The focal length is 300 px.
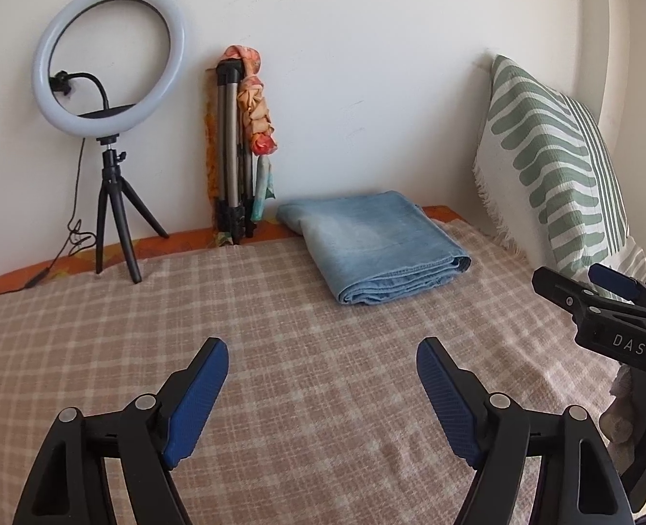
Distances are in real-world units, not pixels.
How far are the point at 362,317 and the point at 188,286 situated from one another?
24.2 cm

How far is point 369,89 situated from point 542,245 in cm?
46.1

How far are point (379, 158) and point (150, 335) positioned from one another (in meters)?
0.512

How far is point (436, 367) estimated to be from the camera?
0.304 ft

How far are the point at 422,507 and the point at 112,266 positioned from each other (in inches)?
20.55

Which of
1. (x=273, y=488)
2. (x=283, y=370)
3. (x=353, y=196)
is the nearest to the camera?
(x=273, y=488)

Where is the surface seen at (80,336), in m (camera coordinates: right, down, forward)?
(-0.319, 0.098, 0.287)

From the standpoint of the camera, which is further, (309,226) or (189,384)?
(309,226)

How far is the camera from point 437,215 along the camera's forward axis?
25.89 inches

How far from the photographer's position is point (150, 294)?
0.367 m

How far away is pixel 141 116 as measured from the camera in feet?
1.086

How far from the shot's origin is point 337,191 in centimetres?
58.6

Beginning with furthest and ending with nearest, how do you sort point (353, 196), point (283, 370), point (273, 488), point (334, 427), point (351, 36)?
point (353, 196)
point (351, 36)
point (283, 370)
point (334, 427)
point (273, 488)

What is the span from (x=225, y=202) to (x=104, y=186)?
20.1 centimetres

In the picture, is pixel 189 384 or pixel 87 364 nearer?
pixel 189 384

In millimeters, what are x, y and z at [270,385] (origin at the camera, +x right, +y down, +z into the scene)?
(-53, 124, 281)

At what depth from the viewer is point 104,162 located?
0.332m

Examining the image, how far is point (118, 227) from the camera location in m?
0.360

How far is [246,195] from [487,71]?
2.004 feet

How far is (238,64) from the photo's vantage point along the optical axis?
13.24 inches

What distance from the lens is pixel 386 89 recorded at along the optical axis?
19.17 inches

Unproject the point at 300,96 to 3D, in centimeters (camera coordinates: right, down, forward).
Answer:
(-3.7, -28.1, 45.0)

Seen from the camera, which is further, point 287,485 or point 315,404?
point 315,404
